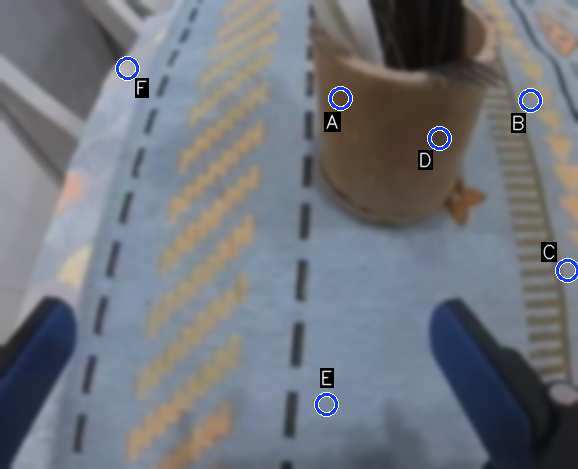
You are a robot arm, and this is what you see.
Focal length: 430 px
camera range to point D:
0.194 metres
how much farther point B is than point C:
0.060 metres
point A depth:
0.194 metres
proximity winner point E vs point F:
point E
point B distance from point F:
0.368 metres
